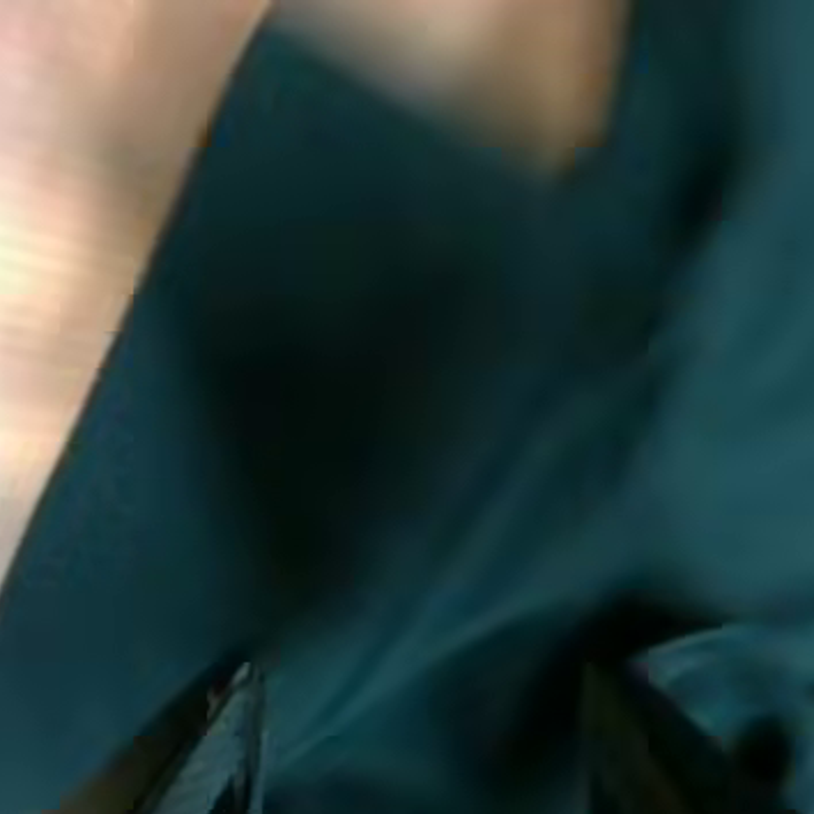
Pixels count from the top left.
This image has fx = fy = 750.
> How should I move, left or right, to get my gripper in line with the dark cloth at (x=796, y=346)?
Right.
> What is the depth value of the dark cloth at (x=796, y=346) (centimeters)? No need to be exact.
16 centimetres.
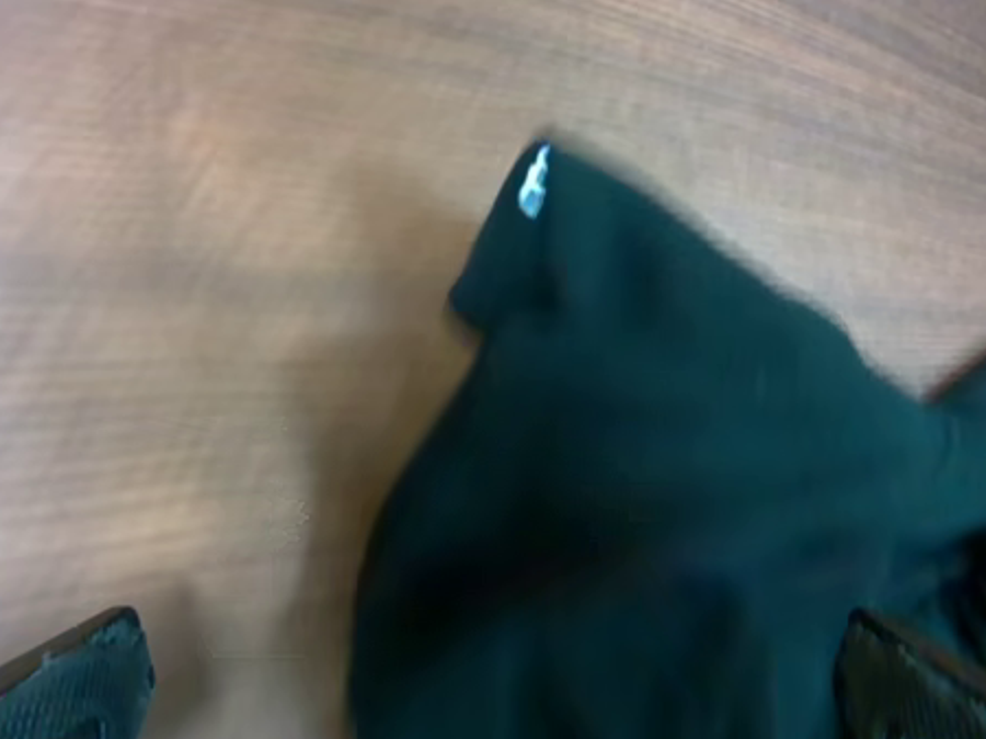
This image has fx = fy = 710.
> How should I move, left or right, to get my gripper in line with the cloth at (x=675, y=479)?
Right.
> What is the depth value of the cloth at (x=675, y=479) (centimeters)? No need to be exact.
14 centimetres.
